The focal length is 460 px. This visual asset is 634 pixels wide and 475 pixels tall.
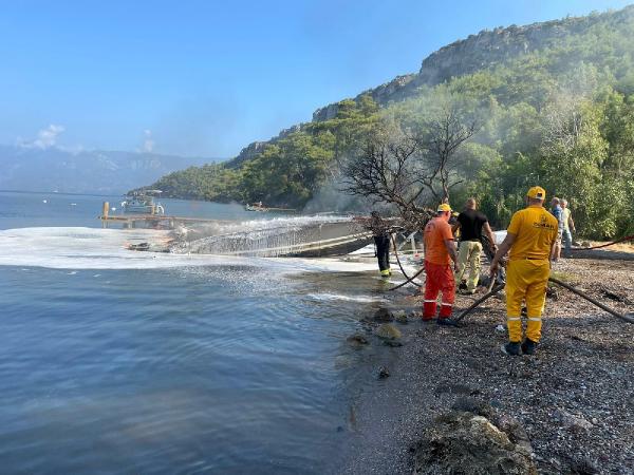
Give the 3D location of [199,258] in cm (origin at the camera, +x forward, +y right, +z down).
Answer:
(1875, -484, 85)

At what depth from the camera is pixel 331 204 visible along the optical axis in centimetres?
6300

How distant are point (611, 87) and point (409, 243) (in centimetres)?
2697

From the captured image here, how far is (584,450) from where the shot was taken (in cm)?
364

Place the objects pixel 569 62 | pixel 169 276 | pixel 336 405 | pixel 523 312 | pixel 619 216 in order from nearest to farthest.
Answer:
pixel 336 405, pixel 523 312, pixel 169 276, pixel 619 216, pixel 569 62

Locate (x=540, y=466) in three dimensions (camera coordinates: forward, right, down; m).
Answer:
(3.48, 1.70, 1.74)

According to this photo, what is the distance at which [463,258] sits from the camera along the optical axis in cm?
1048

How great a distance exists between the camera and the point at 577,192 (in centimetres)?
1975

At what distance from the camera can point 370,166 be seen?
44.9 feet

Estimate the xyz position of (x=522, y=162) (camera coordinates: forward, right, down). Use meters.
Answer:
(26.66, 12.00, -4.41)

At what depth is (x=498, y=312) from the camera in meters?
8.80

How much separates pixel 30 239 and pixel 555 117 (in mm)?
28949

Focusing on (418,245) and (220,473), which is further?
(418,245)

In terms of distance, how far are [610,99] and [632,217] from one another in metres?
15.1

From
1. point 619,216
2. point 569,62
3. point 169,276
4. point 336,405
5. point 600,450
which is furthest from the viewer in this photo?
point 569,62

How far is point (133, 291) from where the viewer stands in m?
11.8

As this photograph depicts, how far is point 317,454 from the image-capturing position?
4.05 meters

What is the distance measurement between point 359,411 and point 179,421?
1886 mm

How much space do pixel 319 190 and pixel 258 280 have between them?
5972 centimetres

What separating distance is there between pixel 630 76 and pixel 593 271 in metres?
34.3

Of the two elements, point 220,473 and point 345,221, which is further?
point 345,221

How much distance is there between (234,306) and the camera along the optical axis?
33.5 feet

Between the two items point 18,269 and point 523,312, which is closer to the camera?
point 523,312
